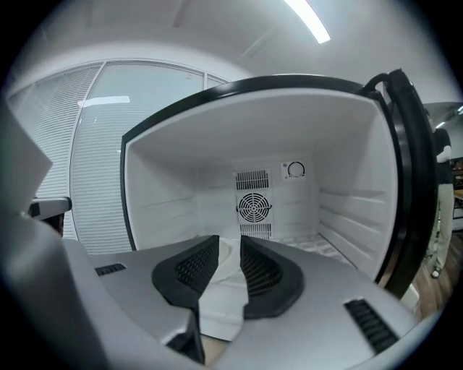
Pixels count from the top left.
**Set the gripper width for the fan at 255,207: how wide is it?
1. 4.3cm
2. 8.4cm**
2. 8.4cm

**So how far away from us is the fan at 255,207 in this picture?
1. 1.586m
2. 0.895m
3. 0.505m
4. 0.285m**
4. 0.285m

